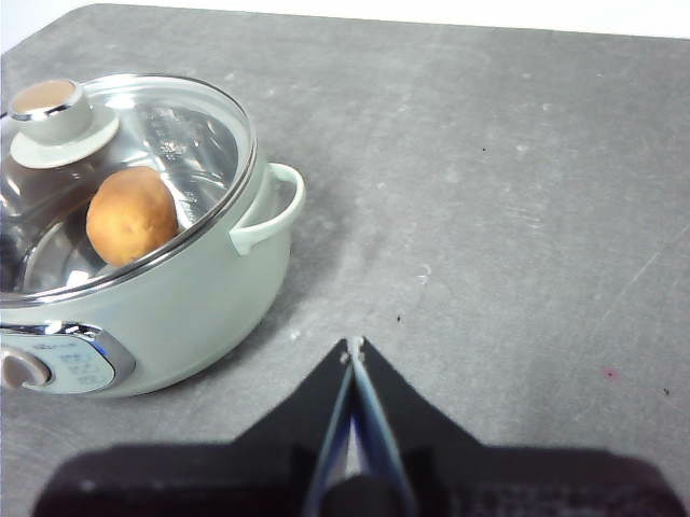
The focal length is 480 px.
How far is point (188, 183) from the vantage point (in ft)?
1.434

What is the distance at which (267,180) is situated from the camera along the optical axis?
34.7 cm

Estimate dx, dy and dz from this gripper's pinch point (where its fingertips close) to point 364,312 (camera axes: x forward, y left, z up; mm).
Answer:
(274, -10, -21)

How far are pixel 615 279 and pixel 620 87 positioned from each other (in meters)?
0.298

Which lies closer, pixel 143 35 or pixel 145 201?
pixel 145 201

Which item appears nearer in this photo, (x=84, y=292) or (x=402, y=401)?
(x=402, y=401)

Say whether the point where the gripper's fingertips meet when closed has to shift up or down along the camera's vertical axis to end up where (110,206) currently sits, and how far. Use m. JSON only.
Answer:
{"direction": "up", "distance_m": 0.063}

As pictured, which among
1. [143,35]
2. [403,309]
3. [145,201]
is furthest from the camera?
[143,35]

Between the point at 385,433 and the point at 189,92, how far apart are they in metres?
0.383

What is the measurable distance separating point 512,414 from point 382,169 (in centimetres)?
28.7

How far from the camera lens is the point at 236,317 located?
1.148 feet

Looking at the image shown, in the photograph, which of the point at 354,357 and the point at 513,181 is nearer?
the point at 354,357

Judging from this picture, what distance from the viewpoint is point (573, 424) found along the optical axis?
33.1cm

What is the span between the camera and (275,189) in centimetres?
35.4

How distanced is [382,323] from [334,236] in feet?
0.361

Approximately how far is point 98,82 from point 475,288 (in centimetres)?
35.3

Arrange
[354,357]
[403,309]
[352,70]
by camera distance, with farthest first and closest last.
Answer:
[352,70], [403,309], [354,357]

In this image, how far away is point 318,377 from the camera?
0.338 feet

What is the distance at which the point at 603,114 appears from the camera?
0.547 meters

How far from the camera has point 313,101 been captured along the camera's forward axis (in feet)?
2.050

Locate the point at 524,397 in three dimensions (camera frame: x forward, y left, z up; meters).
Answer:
(0.346, -0.121, -0.100)

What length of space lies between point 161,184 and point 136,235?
0.053 metres

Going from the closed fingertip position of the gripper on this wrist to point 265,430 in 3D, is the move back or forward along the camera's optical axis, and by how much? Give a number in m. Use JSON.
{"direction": "back", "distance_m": 0.051}

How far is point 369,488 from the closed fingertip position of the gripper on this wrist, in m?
0.047

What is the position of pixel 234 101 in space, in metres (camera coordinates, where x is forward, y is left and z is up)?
(0.378, 0.092, 0.121)

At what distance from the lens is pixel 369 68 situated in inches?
26.16

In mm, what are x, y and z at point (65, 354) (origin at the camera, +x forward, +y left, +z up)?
(293, 173, -59)
